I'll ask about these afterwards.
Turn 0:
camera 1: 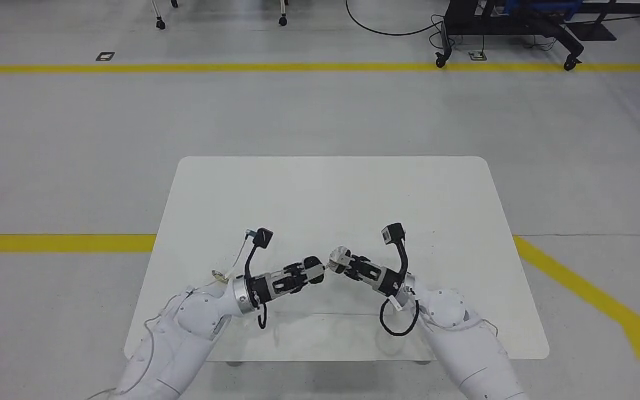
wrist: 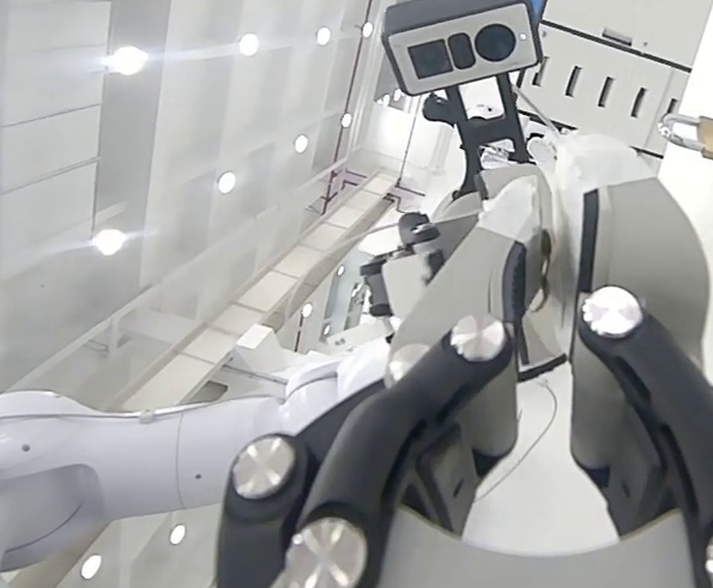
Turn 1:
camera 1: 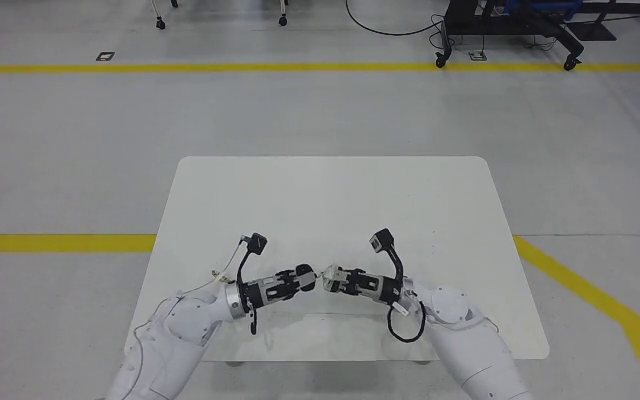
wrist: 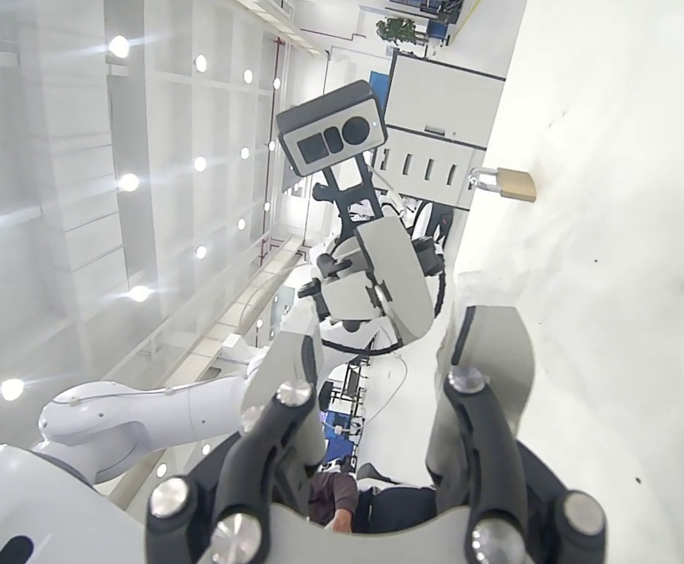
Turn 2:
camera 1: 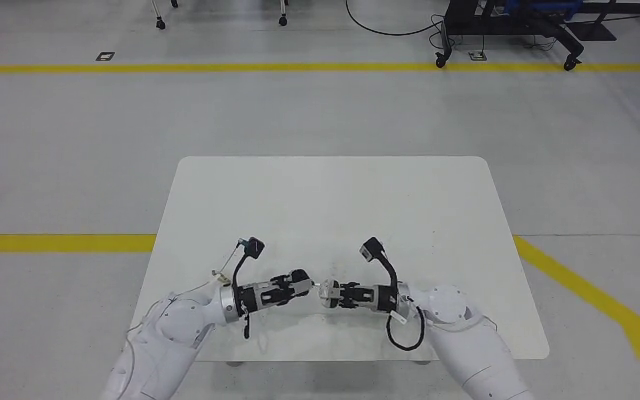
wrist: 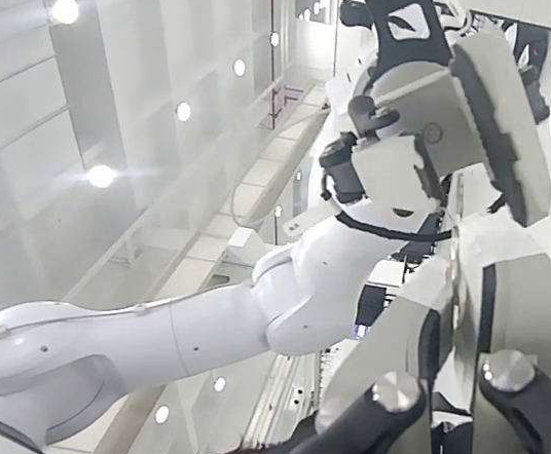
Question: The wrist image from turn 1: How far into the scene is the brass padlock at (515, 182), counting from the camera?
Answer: 0.35 metres

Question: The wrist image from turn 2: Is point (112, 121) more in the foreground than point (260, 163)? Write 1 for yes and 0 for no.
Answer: 1

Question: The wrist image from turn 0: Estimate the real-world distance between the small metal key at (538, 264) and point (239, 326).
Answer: 6.34 metres

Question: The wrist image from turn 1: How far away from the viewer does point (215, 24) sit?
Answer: 4.92 metres

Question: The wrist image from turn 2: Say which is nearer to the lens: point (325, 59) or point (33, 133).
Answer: Point (33, 133)

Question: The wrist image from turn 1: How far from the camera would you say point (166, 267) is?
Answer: 4.97 metres

